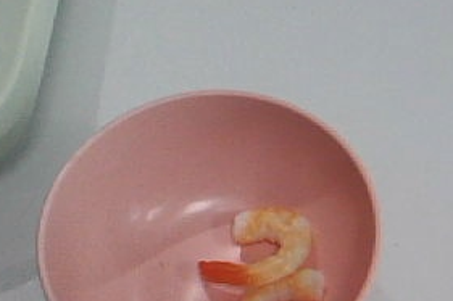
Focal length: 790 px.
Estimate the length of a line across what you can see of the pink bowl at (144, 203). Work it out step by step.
Physical span ≈ 13.4 cm
Edges: (37, 241), (378, 241)
Apparent span = 378 − 37 = 341 px
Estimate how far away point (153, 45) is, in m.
0.437
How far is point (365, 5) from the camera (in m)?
0.451
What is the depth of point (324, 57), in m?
0.434
